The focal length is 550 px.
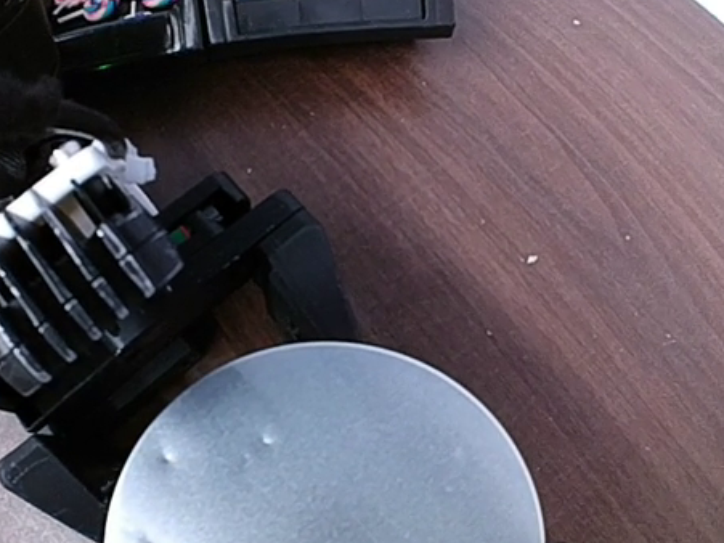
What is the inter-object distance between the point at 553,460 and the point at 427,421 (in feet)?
0.40

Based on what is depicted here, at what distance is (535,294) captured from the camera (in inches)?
8.74

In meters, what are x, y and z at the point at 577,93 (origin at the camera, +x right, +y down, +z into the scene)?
(0.119, -0.097, 0.274)

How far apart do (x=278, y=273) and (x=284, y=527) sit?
74mm

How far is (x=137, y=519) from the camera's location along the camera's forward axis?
0.09 m

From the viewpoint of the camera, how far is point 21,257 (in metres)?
0.08

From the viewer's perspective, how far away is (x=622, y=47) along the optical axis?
0.972 feet

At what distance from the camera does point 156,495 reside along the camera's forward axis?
90mm

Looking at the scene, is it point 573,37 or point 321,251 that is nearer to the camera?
point 321,251

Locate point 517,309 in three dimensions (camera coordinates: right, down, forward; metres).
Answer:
(0.064, 0.015, 0.219)

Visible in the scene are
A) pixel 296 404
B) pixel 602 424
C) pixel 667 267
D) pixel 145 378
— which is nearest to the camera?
pixel 296 404

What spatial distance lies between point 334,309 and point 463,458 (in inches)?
2.64

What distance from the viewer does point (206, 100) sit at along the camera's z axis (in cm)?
26.0

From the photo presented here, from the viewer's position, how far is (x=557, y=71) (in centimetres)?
28.1

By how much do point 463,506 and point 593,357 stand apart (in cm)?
14.2

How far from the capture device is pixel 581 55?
0.29 metres

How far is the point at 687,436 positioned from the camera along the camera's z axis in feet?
0.65

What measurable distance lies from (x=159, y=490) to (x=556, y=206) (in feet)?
0.69

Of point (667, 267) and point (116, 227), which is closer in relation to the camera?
point (116, 227)

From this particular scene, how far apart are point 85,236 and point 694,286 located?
251 mm

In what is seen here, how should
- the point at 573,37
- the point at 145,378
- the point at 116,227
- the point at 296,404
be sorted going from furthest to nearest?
the point at 573,37, the point at 145,378, the point at 296,404, the point at 116,227

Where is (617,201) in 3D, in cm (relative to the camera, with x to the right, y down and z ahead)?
(12.4, -3.4, 24.5)

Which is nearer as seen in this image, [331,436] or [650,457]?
[331,436]
